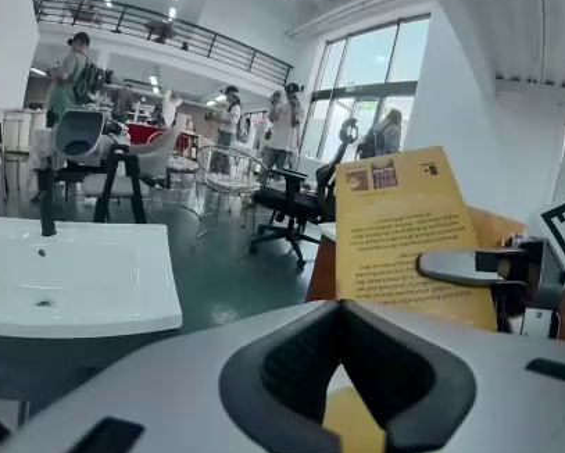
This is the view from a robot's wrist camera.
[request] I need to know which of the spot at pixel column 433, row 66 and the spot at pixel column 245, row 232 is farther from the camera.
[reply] The spot at pixel column 433, row 66.
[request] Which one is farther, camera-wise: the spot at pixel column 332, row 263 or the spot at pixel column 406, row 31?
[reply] The spot at pixel column 406, row 31.
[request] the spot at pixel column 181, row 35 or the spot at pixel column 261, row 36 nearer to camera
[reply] The spot at pixel column 181, row 35.
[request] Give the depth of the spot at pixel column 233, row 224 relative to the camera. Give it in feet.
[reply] 7.3 feet.
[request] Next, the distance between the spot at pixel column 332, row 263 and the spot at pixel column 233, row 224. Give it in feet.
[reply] 4.7 feet.
